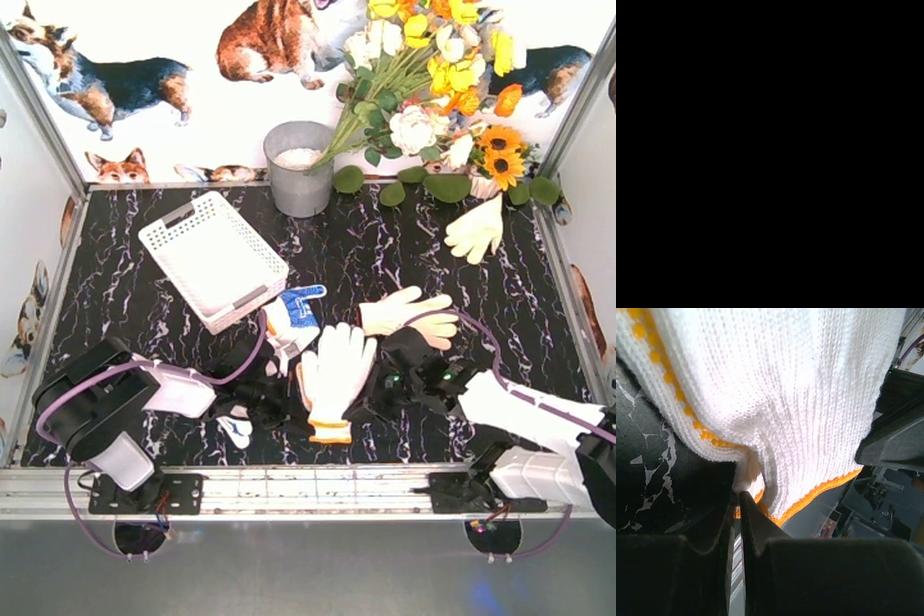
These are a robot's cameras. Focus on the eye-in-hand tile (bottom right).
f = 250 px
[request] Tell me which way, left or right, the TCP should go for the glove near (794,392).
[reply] Right.
